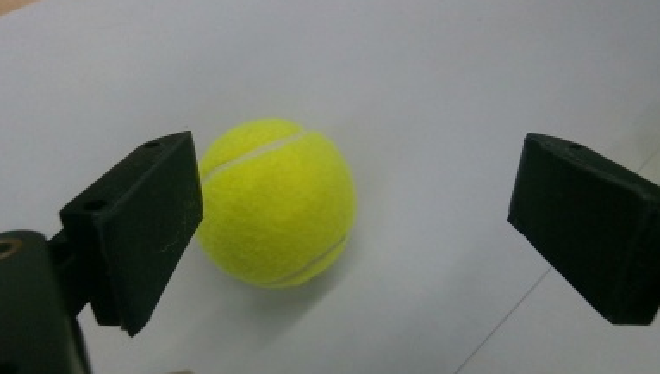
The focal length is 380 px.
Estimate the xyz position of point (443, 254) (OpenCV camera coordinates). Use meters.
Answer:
(0.057, 0.033, 0.186)

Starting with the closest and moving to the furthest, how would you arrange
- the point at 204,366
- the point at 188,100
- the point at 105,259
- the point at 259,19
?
the point at 105,259 → the point at 204,366 → the point at 188,100 → the point at 259,19

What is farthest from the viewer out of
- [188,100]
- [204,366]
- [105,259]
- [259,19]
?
[259,19]

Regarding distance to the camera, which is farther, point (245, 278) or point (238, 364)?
point (238, 364)

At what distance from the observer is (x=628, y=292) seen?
6.9 cm

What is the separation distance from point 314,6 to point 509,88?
132mm

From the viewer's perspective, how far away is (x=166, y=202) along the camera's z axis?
0.270 feet

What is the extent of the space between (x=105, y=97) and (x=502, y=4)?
0.841ft

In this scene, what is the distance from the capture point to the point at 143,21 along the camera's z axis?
0.221 metres

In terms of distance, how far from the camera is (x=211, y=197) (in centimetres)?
12.8

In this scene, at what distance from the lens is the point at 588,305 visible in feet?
0.604

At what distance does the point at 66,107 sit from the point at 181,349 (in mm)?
139

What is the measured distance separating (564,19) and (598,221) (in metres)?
0.244

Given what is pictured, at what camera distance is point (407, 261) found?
18.3 centimetres

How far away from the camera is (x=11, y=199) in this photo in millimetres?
176

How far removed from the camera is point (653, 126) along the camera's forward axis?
22.9 centimetres

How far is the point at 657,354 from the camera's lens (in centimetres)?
17.9

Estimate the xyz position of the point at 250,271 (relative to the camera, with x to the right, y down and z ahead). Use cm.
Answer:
(-2.8, 3.0, 13.3)

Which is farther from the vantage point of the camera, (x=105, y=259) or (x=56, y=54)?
(x=56, y=54)

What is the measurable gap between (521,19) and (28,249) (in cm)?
28.8

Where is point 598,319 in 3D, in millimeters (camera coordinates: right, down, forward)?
(133, 66, 182)

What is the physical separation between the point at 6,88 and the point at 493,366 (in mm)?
281

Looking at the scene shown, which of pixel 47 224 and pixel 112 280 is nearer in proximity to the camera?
pixel 112 280
